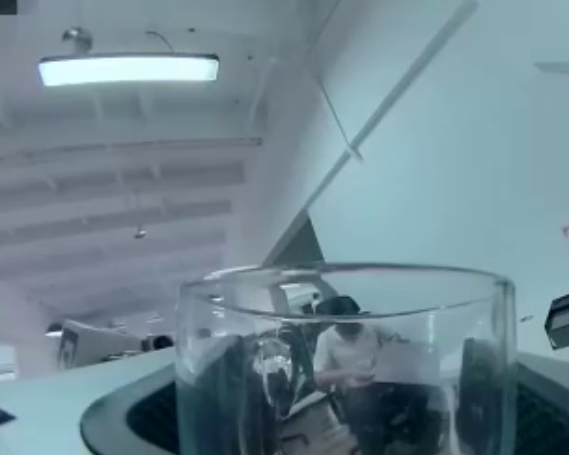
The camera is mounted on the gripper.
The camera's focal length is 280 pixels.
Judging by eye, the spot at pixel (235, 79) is 2.65 m from the camera.
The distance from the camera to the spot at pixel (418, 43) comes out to 1.17 m.
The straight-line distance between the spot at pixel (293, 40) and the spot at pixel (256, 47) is 0.34 m.
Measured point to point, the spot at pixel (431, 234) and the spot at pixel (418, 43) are 1.05 m apart.
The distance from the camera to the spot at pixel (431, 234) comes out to 1.41 m.
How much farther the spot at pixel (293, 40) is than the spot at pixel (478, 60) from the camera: 1.22 m.
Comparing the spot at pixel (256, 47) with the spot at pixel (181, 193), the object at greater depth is the spot at pixel (181, 193).
